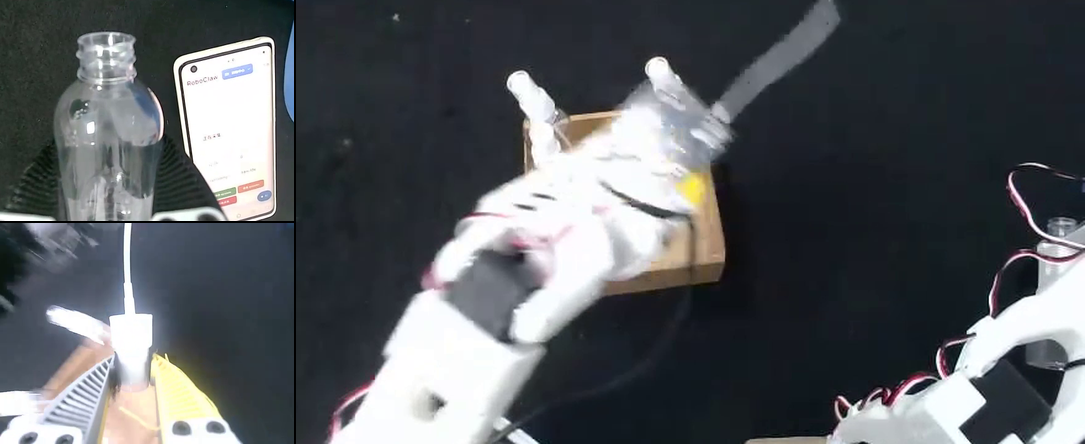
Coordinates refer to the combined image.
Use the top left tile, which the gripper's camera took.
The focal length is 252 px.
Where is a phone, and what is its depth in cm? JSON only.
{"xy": [228, 136], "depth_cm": 20.6}
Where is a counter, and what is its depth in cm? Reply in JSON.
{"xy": [2, 59], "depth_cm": 17.4}
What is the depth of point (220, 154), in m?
0.21
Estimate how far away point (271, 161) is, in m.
0.22
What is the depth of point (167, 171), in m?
0.10
